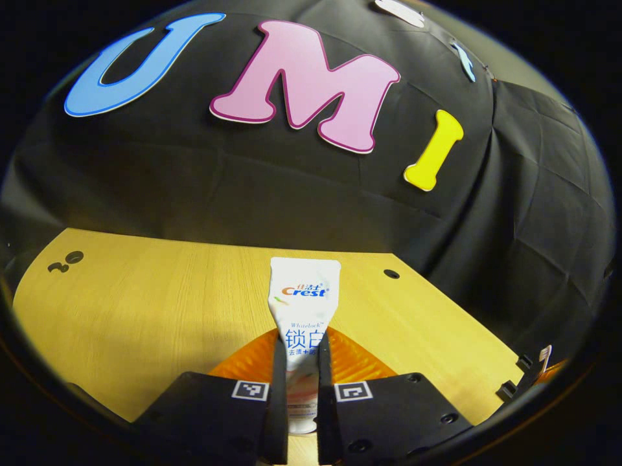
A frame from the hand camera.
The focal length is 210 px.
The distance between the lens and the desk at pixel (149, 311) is 23 centimetres.
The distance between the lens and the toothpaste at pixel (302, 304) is 12 centimetres.
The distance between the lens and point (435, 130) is 44 centimetres.
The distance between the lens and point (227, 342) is 24 centimetres.
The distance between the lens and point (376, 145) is 42 centimetres.
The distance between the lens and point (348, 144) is 40 centimetres.
